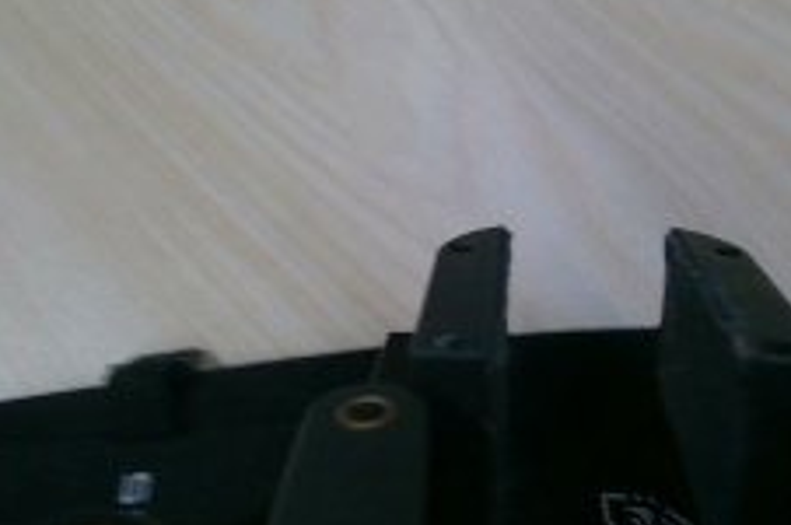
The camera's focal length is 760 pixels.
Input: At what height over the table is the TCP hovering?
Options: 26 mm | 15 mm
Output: 26 mm
